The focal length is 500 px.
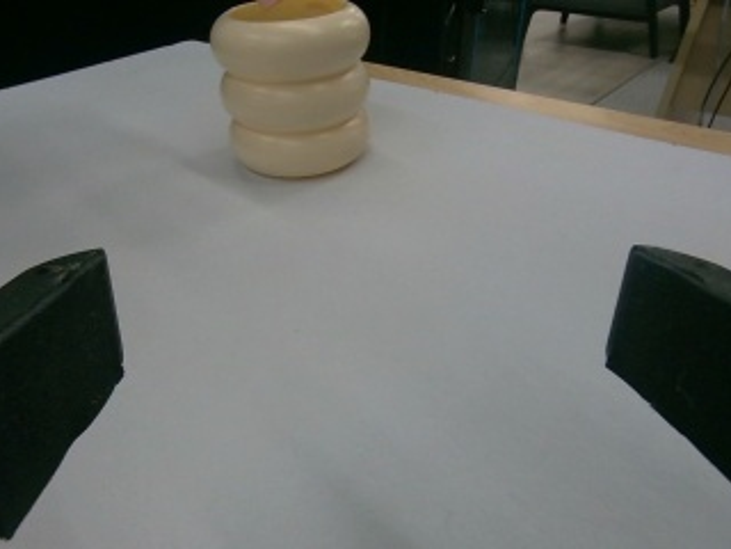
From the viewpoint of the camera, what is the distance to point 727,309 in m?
0.073

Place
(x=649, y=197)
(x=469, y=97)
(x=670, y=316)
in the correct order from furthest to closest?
1. (x=469, y=97)
2. (x=649, y=197)
3. (x=670, y=316)

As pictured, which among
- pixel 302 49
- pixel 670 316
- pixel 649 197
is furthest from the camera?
pixel 649 197

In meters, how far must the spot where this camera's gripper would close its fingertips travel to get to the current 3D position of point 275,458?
0.092

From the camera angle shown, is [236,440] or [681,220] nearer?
[236,440]

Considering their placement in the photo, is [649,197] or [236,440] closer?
[236,440]

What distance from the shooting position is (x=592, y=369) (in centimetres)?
20.7

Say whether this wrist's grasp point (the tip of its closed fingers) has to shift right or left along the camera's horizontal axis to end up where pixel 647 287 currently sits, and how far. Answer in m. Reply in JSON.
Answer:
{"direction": "right", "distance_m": 0.046}

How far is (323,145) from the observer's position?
327 millimetres

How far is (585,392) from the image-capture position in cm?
19.8

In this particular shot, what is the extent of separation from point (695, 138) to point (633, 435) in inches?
13.37

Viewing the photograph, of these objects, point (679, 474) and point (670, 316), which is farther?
point (679, 474)

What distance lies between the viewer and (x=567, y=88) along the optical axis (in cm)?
245.7

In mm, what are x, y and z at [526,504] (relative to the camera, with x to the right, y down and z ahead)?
(51, 74, 163)

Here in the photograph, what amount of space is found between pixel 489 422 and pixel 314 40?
0.228m

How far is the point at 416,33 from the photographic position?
1.503m

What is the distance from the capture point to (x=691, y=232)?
283 mm

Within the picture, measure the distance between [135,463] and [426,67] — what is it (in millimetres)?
1604

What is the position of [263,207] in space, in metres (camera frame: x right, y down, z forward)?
(-0.065, -0.043, 0.313)

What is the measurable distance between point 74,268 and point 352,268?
0.628 ft

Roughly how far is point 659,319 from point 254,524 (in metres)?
0.133

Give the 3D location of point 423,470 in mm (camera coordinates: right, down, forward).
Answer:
(20, 67, 173)

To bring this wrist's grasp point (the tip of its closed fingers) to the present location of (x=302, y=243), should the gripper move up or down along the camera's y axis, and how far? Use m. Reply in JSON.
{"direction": "up", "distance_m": 0.024}

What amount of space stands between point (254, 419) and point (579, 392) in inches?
4.95

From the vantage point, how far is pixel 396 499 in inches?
6.45

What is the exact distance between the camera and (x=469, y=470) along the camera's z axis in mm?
172

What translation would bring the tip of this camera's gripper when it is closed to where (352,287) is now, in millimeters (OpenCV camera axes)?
(-7, 0, 138)
